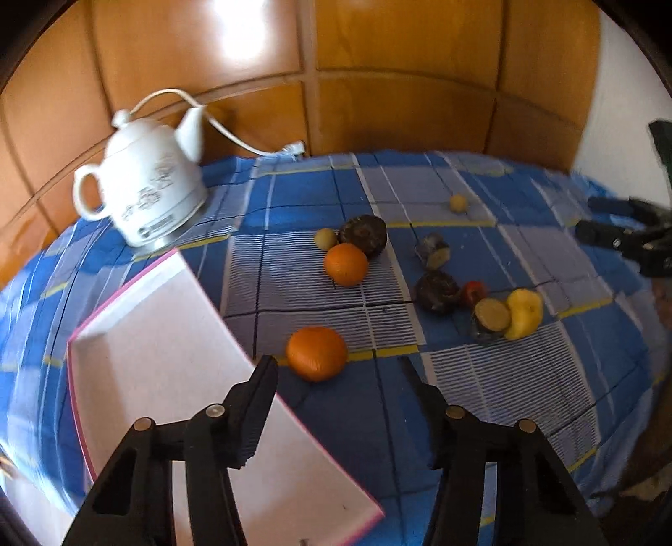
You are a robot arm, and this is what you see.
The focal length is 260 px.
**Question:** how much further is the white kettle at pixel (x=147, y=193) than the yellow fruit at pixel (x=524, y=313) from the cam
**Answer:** 6.4 cm

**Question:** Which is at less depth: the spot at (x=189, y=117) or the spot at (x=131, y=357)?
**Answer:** the spot at (x=131, y=357)

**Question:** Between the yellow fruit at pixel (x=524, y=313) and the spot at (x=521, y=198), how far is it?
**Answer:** 30.8 cm

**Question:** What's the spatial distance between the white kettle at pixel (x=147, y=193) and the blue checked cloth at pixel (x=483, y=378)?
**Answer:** 39.6 cm

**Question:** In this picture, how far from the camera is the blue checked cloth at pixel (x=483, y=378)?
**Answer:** 17.7 cm

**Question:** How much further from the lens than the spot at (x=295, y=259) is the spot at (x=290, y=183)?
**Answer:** 9.4 cm

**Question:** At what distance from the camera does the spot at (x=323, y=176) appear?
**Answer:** 36.3 cm

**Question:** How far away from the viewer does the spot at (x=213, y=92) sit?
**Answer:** 30.0 cm

